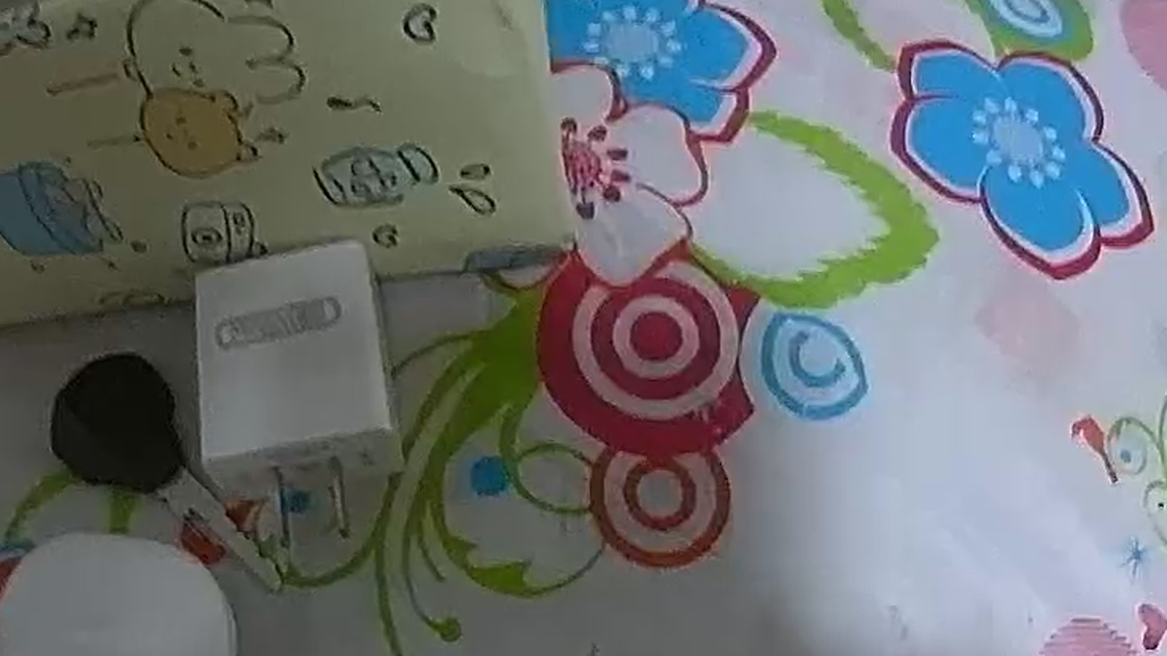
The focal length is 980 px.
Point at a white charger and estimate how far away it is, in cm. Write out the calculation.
Pixel: (290, 328)
Opposite edges: (198, 408), (389, 380)
Size in the image = sqrt((389 - 198)^2 + (408 - 380)^2) = 193 px
Actual size: about 4.0 cm
Distance from the camera = focal length * actual size / size in the image = 980 * 4.0 / 193 = 20.3 cm
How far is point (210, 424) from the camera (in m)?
0.190
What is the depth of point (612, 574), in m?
0.201
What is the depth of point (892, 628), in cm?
19.5
